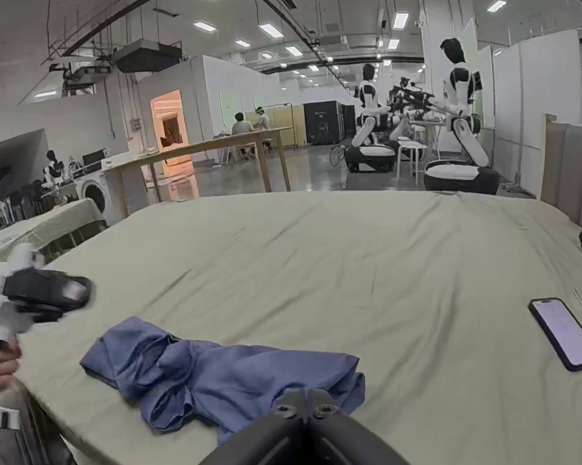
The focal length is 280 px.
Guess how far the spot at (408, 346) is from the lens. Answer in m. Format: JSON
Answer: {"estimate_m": 0.34}
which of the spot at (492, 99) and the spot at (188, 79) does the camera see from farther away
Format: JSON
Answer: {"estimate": "spot at (188, 79)"}
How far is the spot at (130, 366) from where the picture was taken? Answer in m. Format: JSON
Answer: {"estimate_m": 0.31}
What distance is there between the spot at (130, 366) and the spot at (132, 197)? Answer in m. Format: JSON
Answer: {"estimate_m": 2.90}
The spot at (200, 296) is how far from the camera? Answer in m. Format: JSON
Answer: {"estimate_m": 0.52}
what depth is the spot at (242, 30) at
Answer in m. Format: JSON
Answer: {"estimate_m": 6.94}
